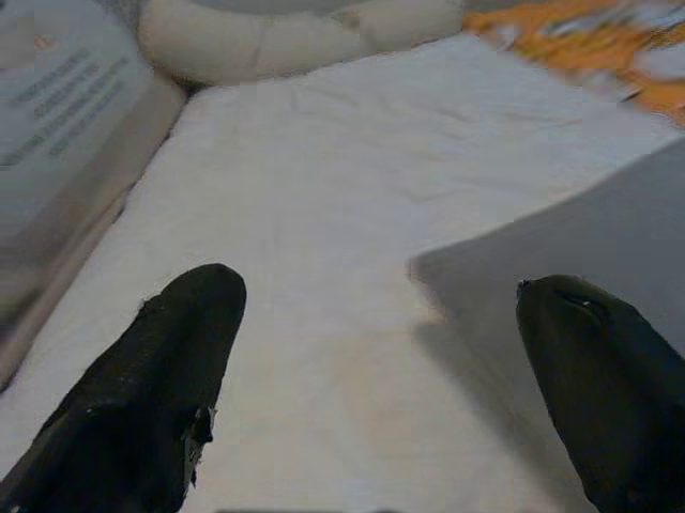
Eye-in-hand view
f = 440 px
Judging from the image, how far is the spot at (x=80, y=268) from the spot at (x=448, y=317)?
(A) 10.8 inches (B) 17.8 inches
B
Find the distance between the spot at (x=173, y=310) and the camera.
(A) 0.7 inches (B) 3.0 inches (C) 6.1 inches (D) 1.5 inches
B
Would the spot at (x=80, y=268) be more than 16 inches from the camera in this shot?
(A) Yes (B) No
A
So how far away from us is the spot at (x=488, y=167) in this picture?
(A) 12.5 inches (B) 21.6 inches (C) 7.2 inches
B
